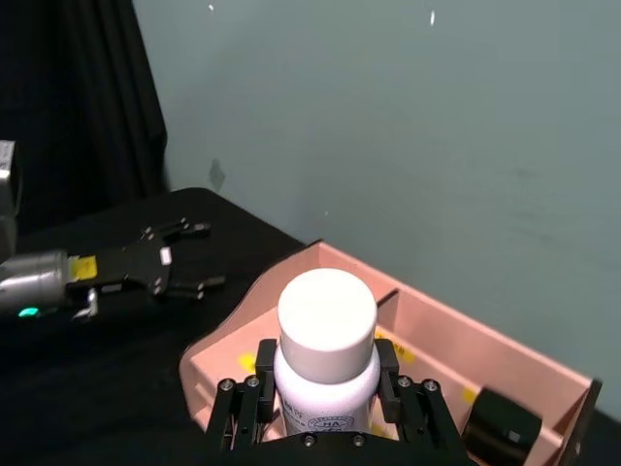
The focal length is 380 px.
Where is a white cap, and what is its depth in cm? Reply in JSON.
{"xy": [326, 306], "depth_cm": 12.8}
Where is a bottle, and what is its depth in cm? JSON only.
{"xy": [326, 361], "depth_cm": 11.9}
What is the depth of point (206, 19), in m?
0.689
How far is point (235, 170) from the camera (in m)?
0.792
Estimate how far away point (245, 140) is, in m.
0.728
